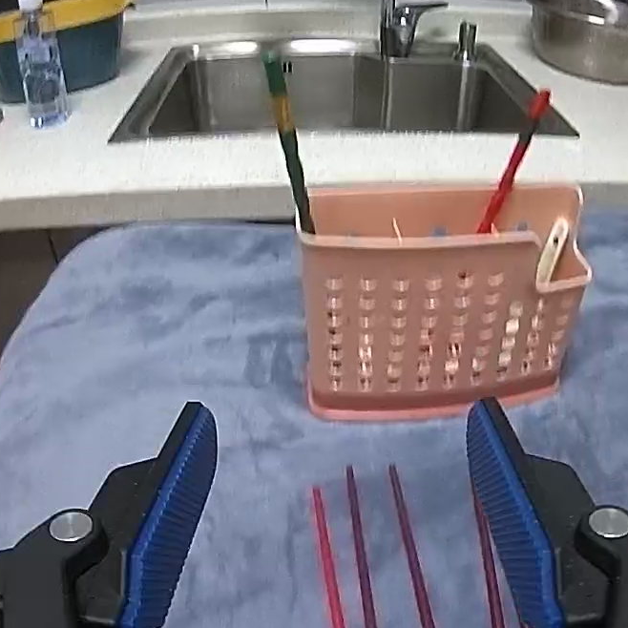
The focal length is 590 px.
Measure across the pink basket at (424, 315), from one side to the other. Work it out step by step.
Real size ~ 15.5 cm
Edge pixels: (442, 187), (451, 412)
Apparent size = sqrt((451 - 442)**2 + (412 - 187)**2) = 225 px
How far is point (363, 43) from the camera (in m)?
1.00
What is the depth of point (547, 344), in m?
0.38
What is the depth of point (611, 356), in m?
0.43
